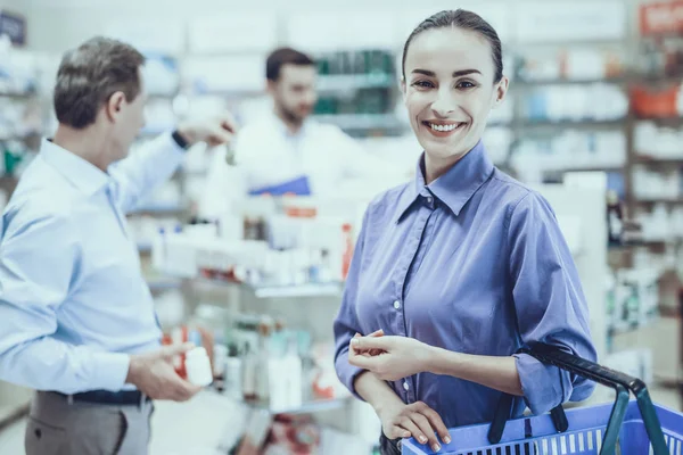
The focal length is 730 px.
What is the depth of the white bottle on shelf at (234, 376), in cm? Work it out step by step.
Endpoints: (233, 356), (233, 399)
Actual size ~ 16.4 cm
Apparent size = 399 - 356 = 43 px
Distance from the camera = focal length * actual size / apparent size = 730 * 16.4 / 43 = 278.4 cm
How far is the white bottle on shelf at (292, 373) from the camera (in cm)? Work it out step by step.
Endpoints: (290, 336), (295, 409)
Actual size ~ 28.6 cm
Apparent size = sqrt((295 - 290)**2 + (409 - 336)**2) = 73 px
Distance from the camera = focal length * actual size / apparent size = 730 * 28.6 / 73 = 286.0 cm
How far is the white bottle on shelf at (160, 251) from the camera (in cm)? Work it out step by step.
Endpoints: (158, 226), (159, 271)
Actual size ~ 20.0 cm
Apparent size = sqrt((159 - 158)**2 + (271 - 226)**2) = 45 px
Distance from the camera = focal length * actual size / apparent size = 730 * 20.0 / 45 = 324.4 cm
